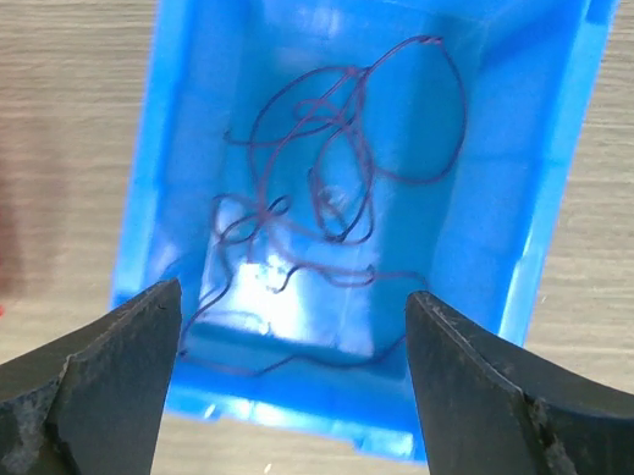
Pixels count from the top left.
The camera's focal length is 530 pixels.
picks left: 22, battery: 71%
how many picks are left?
There are 22 picks left.

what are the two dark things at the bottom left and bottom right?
gripper fingers

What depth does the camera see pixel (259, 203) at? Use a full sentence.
In camera coordinates, pixel (259, 203) has a depth of 292 mm.

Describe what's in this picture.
Two dark gripper fingers reach over a blue plastic bin on a wood-grain surface, with thin, dark purplish cords lying tangled in the bin.

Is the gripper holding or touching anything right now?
The jaws look open with nothing held between them.

